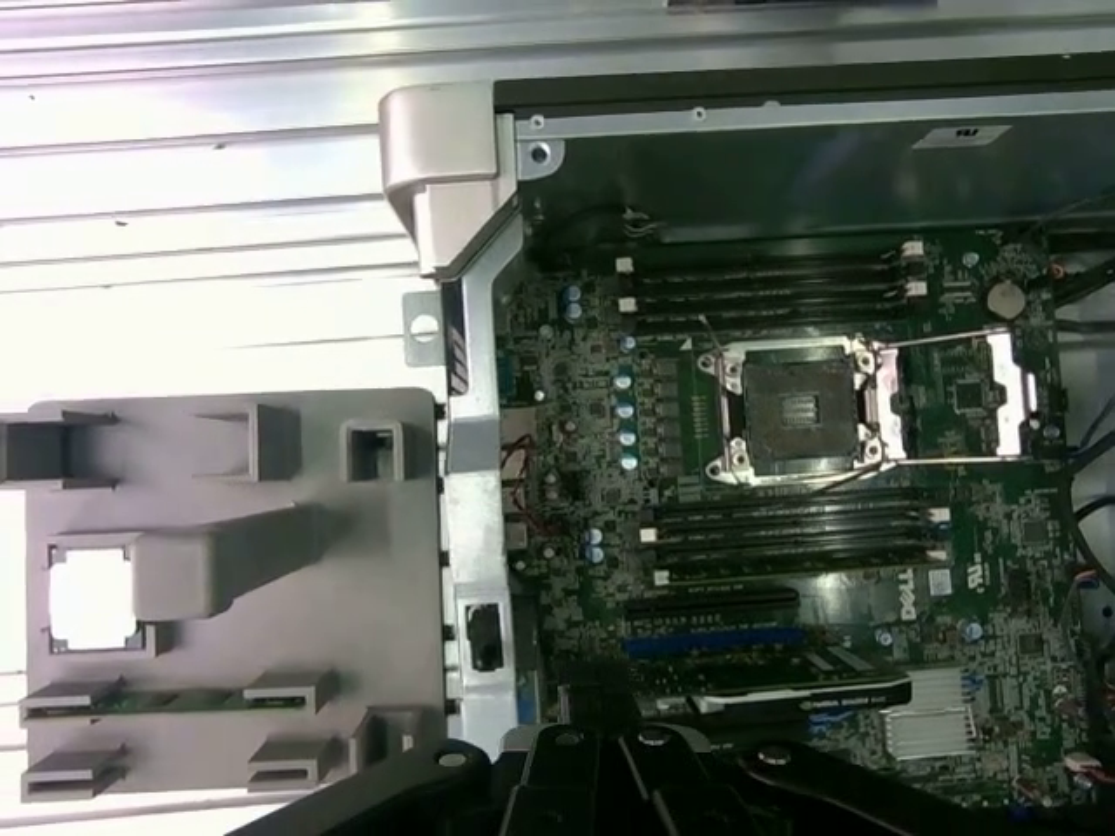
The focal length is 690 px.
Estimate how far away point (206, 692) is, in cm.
35.6
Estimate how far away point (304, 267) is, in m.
0.376
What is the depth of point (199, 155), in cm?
37.7
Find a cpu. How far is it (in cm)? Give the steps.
Location: (91, 600)
Edges: (90, 548), (94, 649)
Apparent size = sqrt((94 - 90)^2 + (649 - 548)^2) = 101 px
Actual size ≈ 5.1 cm
Depth = focal length * actual size / apparent size = 690 * 5.1 / 101 = 34.8 cm
